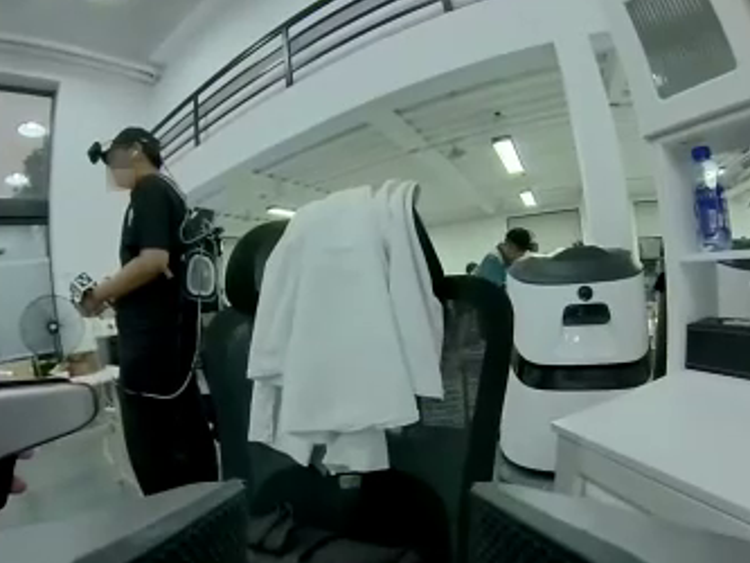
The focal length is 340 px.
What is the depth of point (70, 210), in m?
3.39
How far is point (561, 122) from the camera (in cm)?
294.4
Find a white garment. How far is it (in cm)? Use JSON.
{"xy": [345, 354], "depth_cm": 41.6}
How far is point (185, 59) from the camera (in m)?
3.57
